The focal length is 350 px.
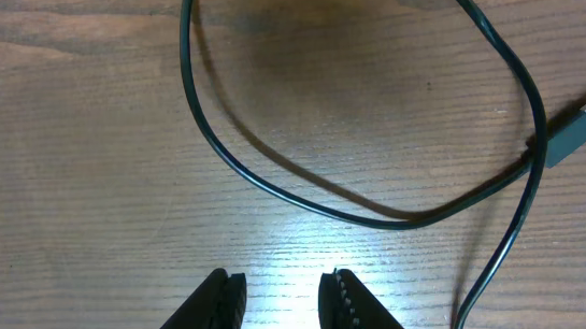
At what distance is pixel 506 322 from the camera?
0.193 metres

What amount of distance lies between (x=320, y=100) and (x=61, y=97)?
0.138 meters

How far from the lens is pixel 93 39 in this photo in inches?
6.98

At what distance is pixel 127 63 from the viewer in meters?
0.179

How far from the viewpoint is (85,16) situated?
17.6 centimetres

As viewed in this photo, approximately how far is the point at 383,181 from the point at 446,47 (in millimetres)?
73

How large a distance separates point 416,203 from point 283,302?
0.298ft

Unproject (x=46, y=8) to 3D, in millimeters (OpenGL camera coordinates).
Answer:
(-128, 81, -176)

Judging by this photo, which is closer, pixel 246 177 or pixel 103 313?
pixel 246 177

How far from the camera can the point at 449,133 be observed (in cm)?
17.9

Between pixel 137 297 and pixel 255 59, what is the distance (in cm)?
14.9

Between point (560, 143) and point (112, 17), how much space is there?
23.1 cm

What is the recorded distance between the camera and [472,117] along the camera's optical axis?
178 millimetres

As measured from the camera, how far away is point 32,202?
0.627 ft

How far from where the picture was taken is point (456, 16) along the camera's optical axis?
6.75 inches

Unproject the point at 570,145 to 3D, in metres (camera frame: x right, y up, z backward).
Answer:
(0.134, 0.009, -0.171)

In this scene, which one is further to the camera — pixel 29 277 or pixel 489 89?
pixel 29 277

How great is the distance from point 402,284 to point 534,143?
0.325ft

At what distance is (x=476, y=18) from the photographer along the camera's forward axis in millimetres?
170

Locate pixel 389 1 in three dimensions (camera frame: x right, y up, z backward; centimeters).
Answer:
(4.7, 7.9, -17.1)
